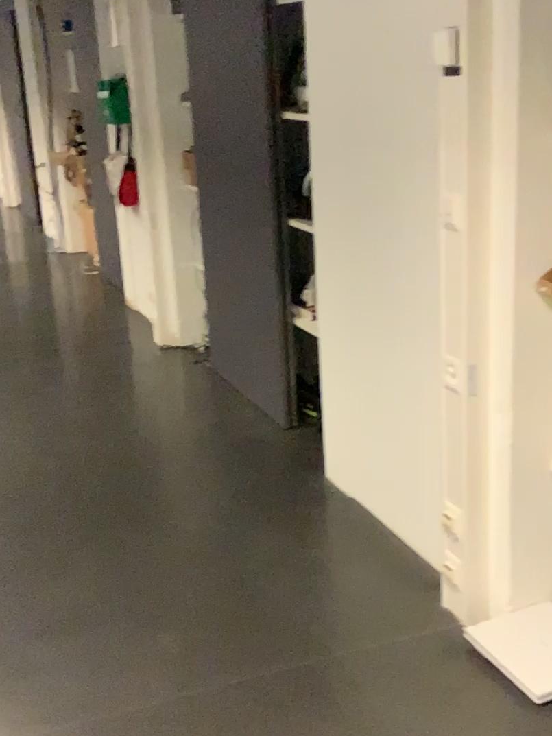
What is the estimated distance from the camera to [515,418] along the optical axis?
2721 mm

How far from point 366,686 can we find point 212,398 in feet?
7.69

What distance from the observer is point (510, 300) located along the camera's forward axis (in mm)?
2649

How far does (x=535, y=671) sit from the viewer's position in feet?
8.52

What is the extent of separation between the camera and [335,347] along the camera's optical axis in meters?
3.59

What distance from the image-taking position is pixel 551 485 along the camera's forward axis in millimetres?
2782

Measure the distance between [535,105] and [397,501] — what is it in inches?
55.1

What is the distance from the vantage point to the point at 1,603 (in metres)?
3.15

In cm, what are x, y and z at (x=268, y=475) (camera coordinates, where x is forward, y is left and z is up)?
(400, 3, -40)

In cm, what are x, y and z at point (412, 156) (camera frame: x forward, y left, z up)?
(310, -39, 60)

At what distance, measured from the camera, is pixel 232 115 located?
4512 mm

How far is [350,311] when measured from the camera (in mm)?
3472

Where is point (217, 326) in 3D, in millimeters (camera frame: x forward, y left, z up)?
(4988, 268, 189)

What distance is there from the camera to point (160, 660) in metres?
2.82
